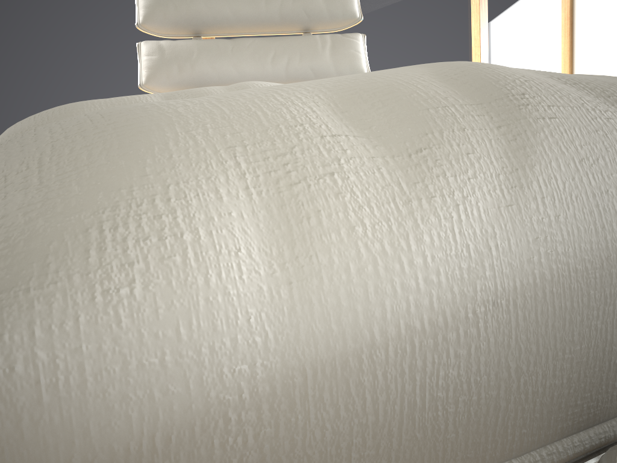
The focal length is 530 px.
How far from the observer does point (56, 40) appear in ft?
6.83

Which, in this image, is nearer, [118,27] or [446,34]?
[118,27]

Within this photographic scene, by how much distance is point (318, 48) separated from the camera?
1292mm

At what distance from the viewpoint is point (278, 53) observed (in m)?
1.28

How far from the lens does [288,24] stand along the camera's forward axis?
136cm

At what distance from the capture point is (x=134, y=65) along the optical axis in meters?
2.25

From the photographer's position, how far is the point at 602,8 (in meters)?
3.84

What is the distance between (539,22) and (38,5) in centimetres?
316

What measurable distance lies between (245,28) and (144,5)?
247 mm

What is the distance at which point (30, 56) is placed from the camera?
6.68 feet

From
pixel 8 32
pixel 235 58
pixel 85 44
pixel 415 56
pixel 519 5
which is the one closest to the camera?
pixel 235 58

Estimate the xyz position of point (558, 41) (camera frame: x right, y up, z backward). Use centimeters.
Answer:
(179, 125, -384)

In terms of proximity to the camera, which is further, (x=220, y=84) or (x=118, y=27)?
(x=118, y=27)

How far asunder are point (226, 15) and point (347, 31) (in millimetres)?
1645

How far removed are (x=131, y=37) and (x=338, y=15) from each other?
48.2 inches

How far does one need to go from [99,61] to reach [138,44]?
1.01m

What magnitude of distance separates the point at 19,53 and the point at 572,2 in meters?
3.64

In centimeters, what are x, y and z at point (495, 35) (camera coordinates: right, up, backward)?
(121, 117, -347)

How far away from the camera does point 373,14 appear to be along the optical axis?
291cm

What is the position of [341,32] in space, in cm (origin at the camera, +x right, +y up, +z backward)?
(17, 96, -281)

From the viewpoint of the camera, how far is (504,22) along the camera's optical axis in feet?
11.5

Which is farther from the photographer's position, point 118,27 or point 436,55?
point 436,55

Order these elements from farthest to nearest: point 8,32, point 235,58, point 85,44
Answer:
point 85,44
point 8,32
point 235,58
